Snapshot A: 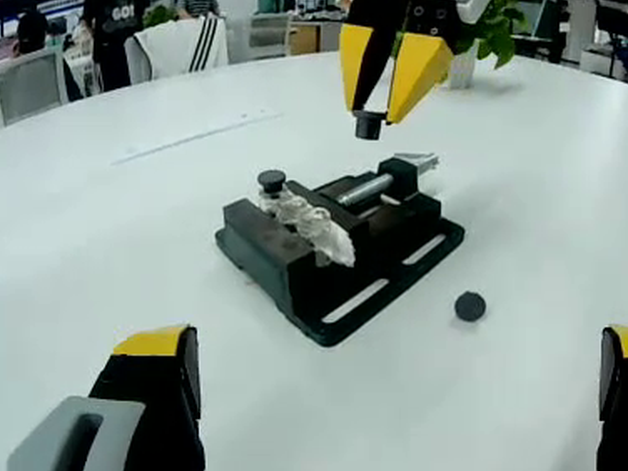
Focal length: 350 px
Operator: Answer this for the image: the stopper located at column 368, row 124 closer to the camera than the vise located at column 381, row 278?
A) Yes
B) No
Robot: A
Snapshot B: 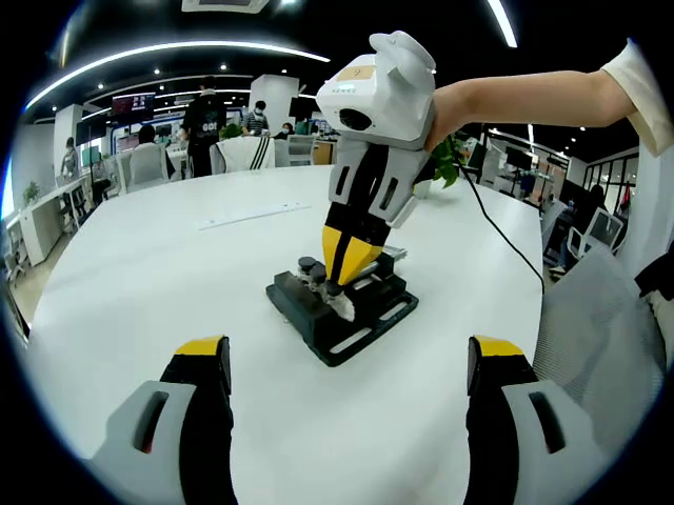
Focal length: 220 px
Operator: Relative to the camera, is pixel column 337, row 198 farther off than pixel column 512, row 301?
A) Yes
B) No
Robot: B
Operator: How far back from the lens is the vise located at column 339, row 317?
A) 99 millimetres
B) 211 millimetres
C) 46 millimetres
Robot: B
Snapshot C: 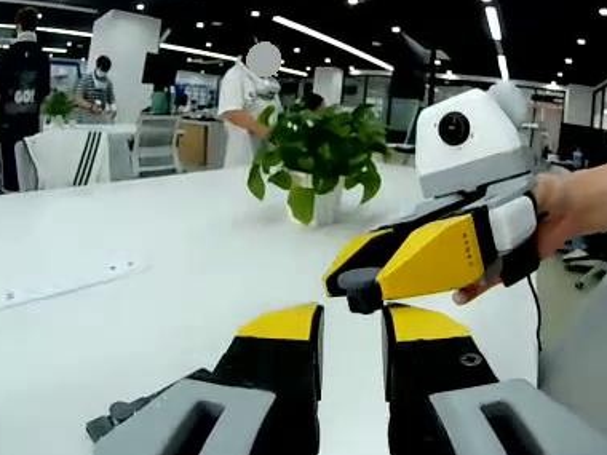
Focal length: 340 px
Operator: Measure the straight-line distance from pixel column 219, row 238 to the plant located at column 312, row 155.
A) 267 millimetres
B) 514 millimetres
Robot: A
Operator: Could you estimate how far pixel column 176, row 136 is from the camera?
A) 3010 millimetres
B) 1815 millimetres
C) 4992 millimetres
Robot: A
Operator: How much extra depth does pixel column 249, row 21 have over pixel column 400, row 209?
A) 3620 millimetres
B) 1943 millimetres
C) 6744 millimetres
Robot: A
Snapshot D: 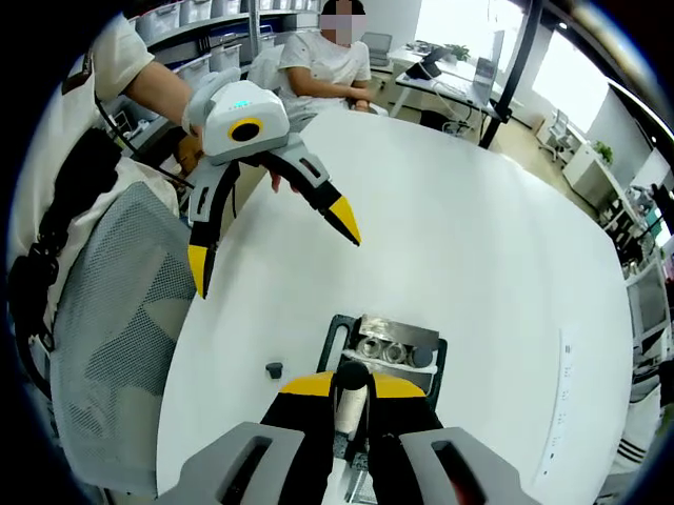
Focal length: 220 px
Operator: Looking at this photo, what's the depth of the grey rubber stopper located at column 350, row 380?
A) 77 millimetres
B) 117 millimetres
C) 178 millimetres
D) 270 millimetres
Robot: B
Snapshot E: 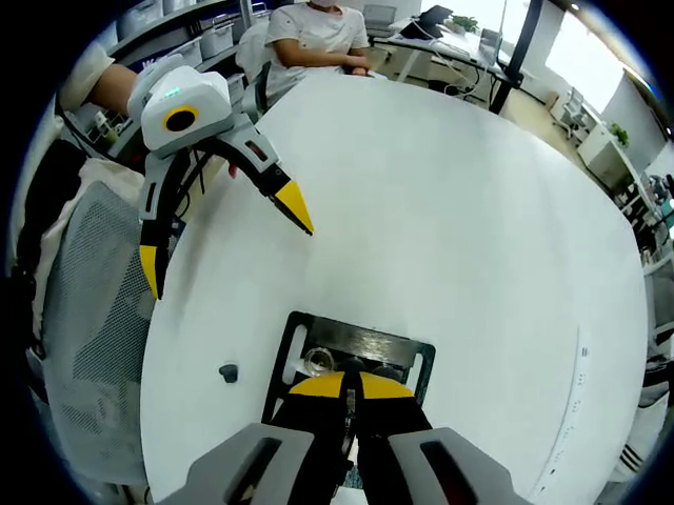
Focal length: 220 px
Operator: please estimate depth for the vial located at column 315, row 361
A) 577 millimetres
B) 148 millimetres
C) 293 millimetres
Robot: B
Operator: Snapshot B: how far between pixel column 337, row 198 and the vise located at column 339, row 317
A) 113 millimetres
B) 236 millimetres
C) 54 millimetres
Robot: A
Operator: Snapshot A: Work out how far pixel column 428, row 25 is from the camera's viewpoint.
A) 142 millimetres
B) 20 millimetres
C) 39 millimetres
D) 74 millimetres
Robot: A
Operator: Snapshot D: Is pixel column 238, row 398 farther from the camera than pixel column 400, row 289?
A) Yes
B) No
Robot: B
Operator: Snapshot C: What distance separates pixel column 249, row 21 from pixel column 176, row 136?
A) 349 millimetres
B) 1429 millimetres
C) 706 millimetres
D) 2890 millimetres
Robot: D
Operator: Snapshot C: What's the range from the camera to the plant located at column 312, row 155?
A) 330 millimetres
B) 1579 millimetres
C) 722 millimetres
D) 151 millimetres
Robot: C
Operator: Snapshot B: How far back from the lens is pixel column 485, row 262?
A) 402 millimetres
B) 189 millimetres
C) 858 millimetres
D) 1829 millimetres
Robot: A
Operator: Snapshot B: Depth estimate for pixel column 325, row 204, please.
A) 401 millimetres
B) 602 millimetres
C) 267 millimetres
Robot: B
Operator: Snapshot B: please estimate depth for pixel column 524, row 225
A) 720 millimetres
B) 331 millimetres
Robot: A
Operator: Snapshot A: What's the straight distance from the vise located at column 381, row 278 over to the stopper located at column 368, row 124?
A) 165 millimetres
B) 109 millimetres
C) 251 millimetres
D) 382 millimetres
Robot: B
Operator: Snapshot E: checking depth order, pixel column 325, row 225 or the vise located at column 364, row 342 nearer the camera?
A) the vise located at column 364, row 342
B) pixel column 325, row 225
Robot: A
